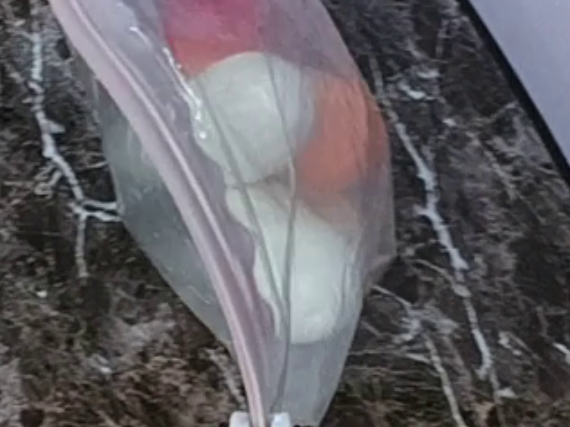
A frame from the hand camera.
Operator: What distance is the surface at [17, 321] from the camera at (centimeters)? A rough figure will do.
Robot: ~35 centimetres.
Operator: Please tell me the depth of the surface at [509, 45] as seen from the camera. Use centimeters. A rough figure will do.
Robot: ~53 centimetres.
Operator: From the camera, how far is the surface at [161, 391] (centimeters)? A rough figure will do.
Robot: ~37 centimetres.
Operator: Depth of the surface at [6, 251] from the viewer (centimeters)? A rough figure will do.
Robot: ~36 centimetres.
Operator: Which of these is closer to the viewer: the surface at [397, 242] or the surface at [161, 343]?
Robot: The surface at [161, 343].
